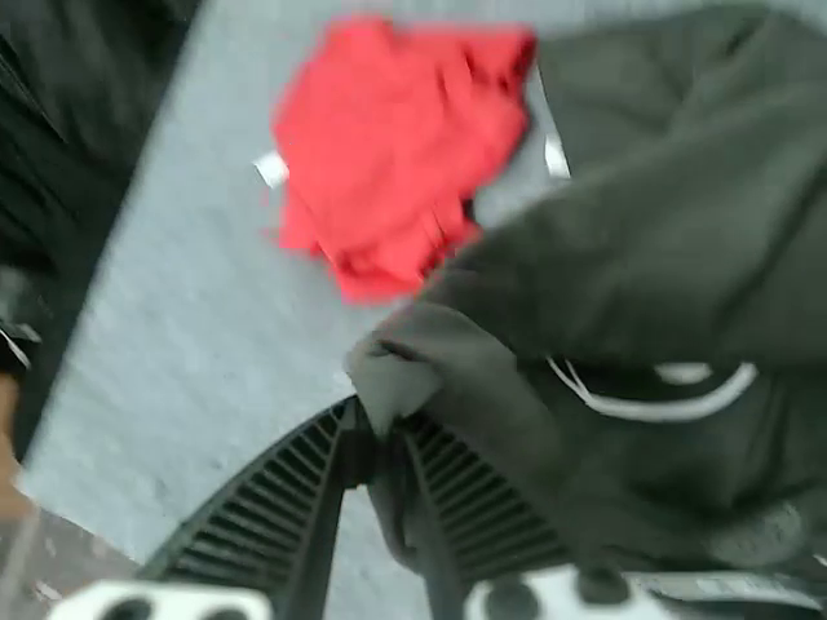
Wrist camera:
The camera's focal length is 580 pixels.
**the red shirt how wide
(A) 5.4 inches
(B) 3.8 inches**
A

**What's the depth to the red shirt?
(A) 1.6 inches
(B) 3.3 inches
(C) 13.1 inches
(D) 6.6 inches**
C

